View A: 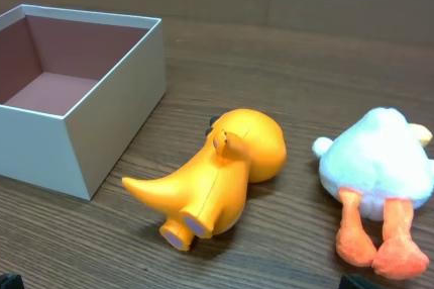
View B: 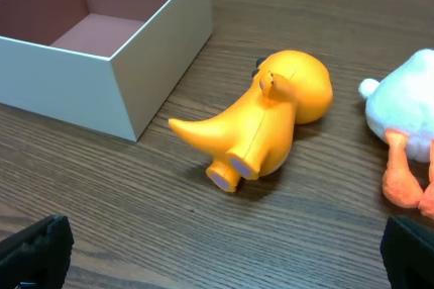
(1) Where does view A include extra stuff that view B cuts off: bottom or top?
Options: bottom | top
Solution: top
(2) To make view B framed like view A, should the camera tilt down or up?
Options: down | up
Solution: up
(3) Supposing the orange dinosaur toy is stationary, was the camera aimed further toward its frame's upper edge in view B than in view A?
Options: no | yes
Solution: no
